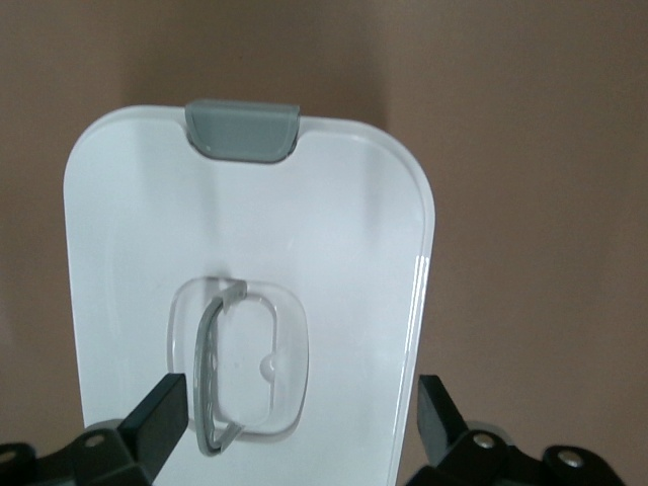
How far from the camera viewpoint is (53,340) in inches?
17.53

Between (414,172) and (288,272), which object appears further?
(288,272)

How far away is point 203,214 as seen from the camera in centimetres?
24.2

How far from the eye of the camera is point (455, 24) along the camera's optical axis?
1.128ft

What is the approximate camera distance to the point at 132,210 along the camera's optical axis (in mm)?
245

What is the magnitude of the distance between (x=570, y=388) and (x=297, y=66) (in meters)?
0.437

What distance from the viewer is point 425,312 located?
1.347 ft

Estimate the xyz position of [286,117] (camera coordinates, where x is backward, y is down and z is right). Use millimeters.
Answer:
(-217, -72, -23)

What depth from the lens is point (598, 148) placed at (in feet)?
1.185

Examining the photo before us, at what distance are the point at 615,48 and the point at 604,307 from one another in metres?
0.244

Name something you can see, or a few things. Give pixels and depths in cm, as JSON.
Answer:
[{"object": "grey clip", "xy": [244, 131], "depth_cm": 22.0}]

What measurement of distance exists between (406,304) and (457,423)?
0.134m

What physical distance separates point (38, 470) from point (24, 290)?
16.66 inches

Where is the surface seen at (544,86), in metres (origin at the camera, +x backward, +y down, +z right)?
(-0.351, -0.145, 0.196)

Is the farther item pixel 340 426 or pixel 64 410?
pixel 64 410

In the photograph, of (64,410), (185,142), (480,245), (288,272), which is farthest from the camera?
(64,410)

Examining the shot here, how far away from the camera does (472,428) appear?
11.0cm

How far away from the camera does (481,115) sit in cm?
36.1
